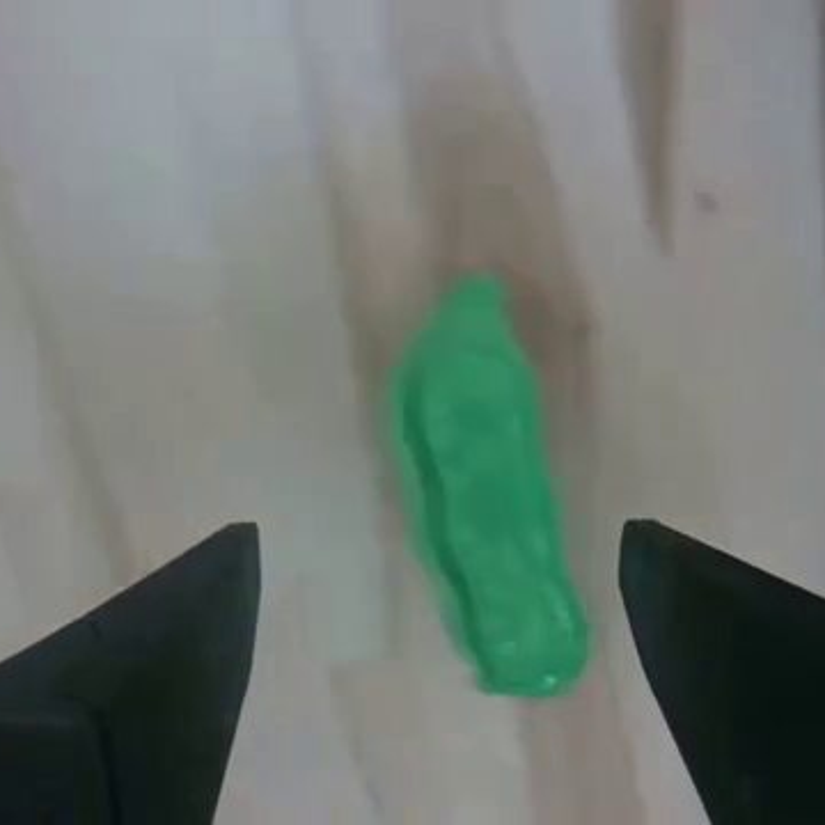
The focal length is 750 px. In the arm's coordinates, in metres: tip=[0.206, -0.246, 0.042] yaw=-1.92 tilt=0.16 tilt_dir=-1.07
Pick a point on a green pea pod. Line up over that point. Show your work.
Green pea pod: at (482, 503)
Going straight down, the gripper lands at: (398, 457)
Gap right in the image ≈ 0.015 m
Gap up in the image ≈ -0.007 m
Image right, in the arm's axes = (cos(yaw), sin(yaw)) = (cos(-1.92), sin(-1.92)) = (-0.342, -0.940)
Image up, in the arm's axes = (-sin(yaw), cos(yaw)) = (0.940, -0.342)
Move = gap right × image right + gap up × image up = 0.015 × (-0.342, -0.940) + (-0.007) × (0.940, -0.342) = (-0.012, -0.012) m
Target = tip + move = (0.206, -0.246) + (-0.012, -0.012) = (0.194, -0.258) m
Length of the move = √((-0.012)² + (-0.012)²) = 0.017 m
Lined up before moving (within 0.02 m)? 0.017 < 0.02, so yes
